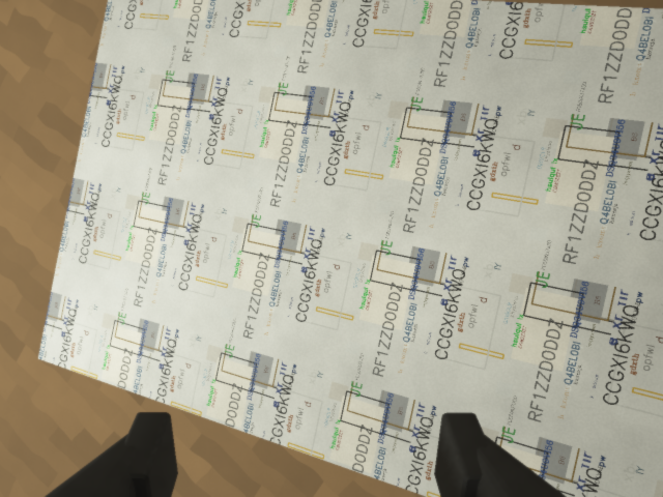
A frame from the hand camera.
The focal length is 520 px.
Robot, is the sheet of paper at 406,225 under 8 in from your finger tips?
Answer:
yes
What up/down adjustment of the end effector, in its own frame, centers it on the surface at 413,122, in inches?
Answer:
up: 1.5
How far ahead of the fingertips is the surface at 646,370, measured along the gripper's pointing direction, in inches? Just the number.
Answer:
3.2
